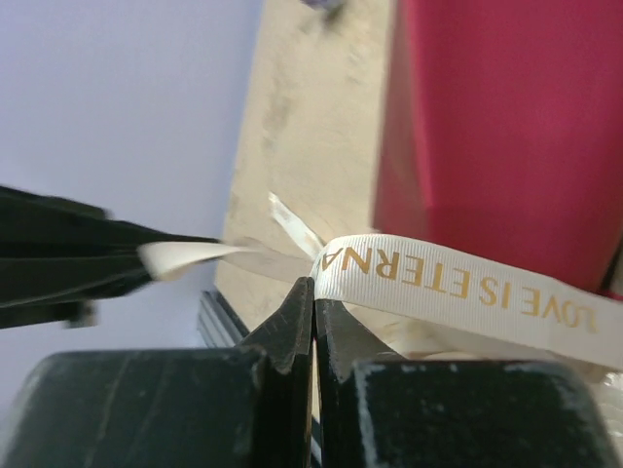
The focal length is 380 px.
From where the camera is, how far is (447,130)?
0.474 ft

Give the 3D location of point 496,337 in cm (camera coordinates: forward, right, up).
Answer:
(12.9, 6.0, -3.3)

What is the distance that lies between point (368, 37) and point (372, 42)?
0.036 feet

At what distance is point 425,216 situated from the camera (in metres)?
0.154

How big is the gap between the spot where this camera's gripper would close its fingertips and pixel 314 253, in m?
0.249

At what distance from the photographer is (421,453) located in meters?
0.029

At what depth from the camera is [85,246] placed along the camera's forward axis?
200mm

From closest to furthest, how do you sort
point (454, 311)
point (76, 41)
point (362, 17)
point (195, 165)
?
1. point (454, 311)
2. point (362, 17)
3. point (76, 41)
4. point (195, 165)

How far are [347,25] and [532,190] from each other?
0.322m

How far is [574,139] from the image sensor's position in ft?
0.444

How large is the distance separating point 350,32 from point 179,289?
1.720 feet

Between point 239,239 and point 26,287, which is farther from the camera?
point 239,239

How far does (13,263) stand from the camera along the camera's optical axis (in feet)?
0.570

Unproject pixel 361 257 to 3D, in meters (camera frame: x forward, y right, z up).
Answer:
(0.128, 0.014, -0.006)

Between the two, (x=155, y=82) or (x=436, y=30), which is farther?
(x=155, y=82)

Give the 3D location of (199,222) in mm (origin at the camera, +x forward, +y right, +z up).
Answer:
(679, -213, 31)

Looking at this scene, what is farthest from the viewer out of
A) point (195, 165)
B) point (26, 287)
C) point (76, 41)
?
point (195, 165)

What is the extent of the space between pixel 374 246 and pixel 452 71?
0.236 feet

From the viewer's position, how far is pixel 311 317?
104mm

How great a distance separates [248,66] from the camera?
2.120 feet

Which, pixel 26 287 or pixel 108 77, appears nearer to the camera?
pixel 26 287

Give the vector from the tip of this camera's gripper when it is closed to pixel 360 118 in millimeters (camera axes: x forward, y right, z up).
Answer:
(206, 40, 131)

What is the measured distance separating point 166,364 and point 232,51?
69.0 cm

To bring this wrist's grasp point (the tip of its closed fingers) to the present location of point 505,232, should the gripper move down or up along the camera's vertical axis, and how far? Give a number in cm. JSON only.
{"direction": "up", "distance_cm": 2.1}

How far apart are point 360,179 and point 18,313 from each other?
262mm

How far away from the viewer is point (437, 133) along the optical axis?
146mm

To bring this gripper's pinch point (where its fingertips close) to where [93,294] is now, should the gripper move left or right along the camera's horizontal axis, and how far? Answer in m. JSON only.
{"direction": "left", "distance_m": 0.128}
